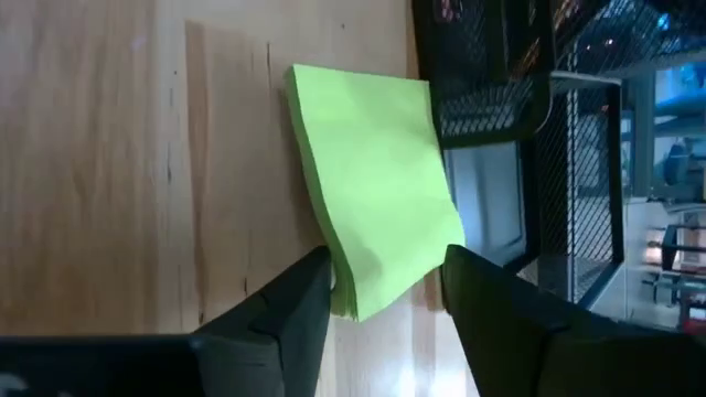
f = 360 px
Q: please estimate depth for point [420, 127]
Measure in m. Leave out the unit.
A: 0.145
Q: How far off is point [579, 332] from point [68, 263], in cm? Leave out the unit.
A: 10.4
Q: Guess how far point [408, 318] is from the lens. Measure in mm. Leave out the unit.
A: 163
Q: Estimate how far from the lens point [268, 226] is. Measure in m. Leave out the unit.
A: 0.113
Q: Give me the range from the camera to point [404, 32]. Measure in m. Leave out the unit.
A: 0.157
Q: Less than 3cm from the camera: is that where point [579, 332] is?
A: No
